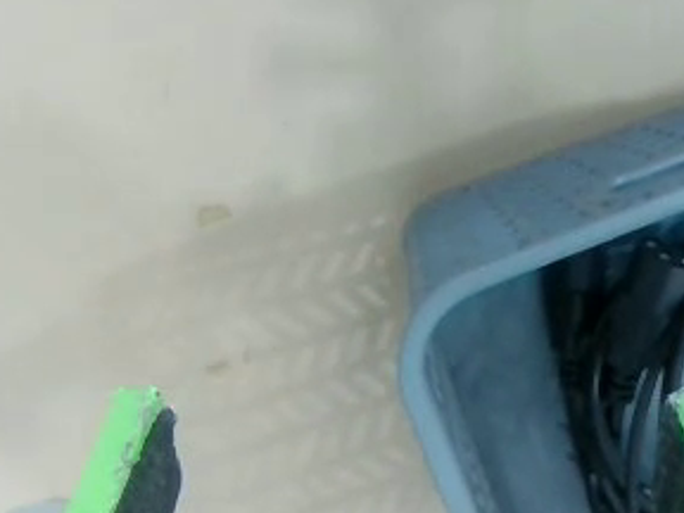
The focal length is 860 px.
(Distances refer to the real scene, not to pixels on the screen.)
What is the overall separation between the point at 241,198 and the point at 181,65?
5.2 centimetres

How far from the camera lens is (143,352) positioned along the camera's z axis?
329 mm

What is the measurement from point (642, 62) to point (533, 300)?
99 mm

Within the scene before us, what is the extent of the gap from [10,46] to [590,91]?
0.21 metres

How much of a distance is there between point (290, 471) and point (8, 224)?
0.15m

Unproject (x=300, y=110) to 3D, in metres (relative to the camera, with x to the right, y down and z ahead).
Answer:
(-0.015, -0.051, 0.306)

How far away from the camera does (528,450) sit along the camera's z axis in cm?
33.8

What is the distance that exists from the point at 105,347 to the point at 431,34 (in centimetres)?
17.1

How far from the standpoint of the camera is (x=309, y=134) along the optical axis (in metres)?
0.31

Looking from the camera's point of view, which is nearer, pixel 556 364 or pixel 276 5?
pixel 276 5

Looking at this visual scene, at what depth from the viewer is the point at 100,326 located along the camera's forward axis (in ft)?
1.07

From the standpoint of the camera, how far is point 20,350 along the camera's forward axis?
32.9 centimetres

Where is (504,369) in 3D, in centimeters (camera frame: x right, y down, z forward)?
(6.2, 4.4, 32.9)

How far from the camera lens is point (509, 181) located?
28.7cm

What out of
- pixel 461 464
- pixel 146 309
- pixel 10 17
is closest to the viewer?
pixel 461 464

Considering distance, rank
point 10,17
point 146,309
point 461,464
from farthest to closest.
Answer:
1. point 146,309
2. point 10,17
3. point 461,464

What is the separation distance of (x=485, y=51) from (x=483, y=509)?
0.522ft

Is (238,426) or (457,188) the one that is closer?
(457,188)

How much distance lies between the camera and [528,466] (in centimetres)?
34.0

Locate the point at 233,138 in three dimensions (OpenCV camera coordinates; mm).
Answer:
(-39, -41, 308)

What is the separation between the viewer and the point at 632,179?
22.7 cm

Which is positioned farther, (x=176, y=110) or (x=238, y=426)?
(x=238, y=426)

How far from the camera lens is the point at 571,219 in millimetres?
206
